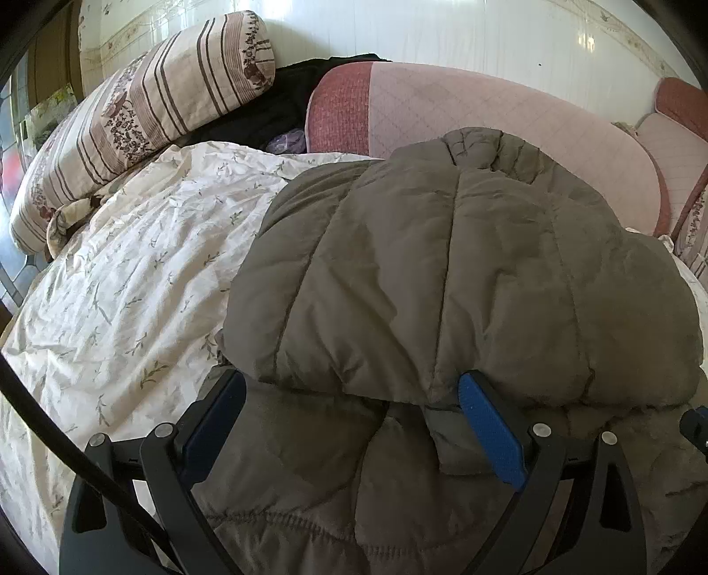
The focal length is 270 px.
1. Compute the depth of the grey-olive quilted puffer jacket near (442, 265) in camera coordinates.
12.3 cm
2. Of the black garment near (274, 110) and the surface at (212, 335), which one is farther from the camera?
the black garment near (274, 110)
3. Estimate the distance between the camera and the pink quilted headboard cushion near (486, 119).
28.5 cm
4. In the actual world, the white floral sheet near (132, 287) is how far from the grey-olive quilted puffer jacket near (442, 265)?
29.2 cm
